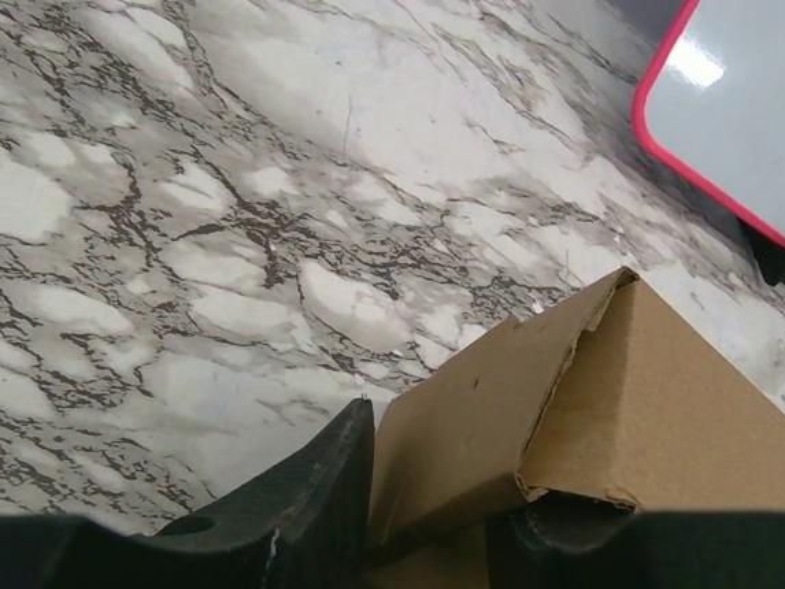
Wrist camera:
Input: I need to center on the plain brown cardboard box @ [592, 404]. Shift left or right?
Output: right
